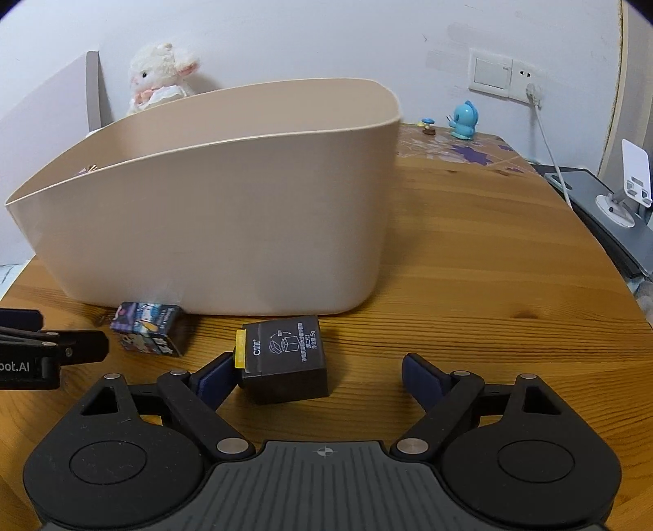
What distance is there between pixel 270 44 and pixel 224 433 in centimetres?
60.1

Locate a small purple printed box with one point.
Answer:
[149, 329]

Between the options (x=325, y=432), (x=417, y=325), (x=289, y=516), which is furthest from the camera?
(x=417, y=325)

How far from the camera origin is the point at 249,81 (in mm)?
474

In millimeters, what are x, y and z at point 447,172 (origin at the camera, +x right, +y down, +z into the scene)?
(154, -143, 343)

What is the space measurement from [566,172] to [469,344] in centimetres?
56.7

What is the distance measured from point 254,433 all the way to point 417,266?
161 millimetres

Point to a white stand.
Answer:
(629,184)

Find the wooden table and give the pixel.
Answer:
[489, 261]

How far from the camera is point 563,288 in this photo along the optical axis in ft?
0.65

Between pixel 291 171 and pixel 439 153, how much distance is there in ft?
1.20

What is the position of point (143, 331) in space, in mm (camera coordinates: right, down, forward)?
(-109, 26, 159)

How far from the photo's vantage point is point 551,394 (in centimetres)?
7.0

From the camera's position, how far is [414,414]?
0.14 m

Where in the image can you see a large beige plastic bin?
[229, 213]

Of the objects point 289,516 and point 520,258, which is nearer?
point 289,516

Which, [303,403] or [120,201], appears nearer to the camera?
[120,201]

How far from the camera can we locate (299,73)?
18.16 inches

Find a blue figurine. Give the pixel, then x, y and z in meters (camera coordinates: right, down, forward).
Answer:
[463, 121], at (0.235, -0.282, 0.425)

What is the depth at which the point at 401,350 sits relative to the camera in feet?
0.56

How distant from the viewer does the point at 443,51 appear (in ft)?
1.30

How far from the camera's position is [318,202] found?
4.74 inches
